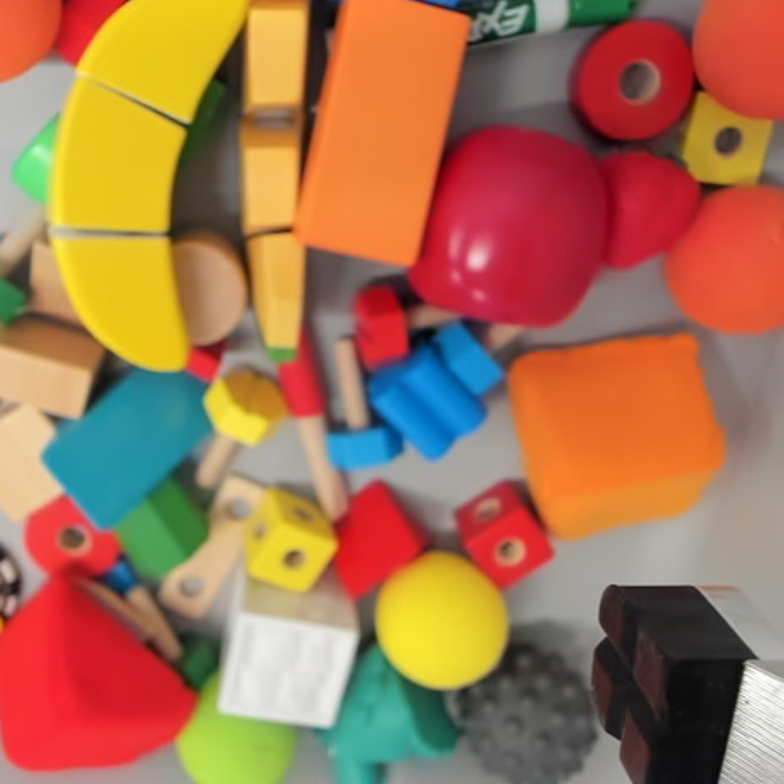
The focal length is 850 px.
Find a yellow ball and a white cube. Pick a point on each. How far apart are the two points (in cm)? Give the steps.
Yellow ball: pixel (440, 619), depth ~ 38.3 cm
White cube: pixel (288, 654), depth ~ 39.2 cm
Gap in the image plane ~ 7.1 cm
Depth gap = 39.2 - 38.3 = 0.9 cm
Total distance = sqrt(gap in the image plane**2 + depth gap**2) = sqrt(7.1**2 + 0.9**2) = 7.2 cm
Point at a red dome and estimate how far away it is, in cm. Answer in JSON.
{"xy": [512, 223], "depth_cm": 31.0}
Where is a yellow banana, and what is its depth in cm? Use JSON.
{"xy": [129, 176], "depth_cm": 30.2}
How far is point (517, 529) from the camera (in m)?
0.40
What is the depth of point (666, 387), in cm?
37.9
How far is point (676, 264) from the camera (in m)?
0.36
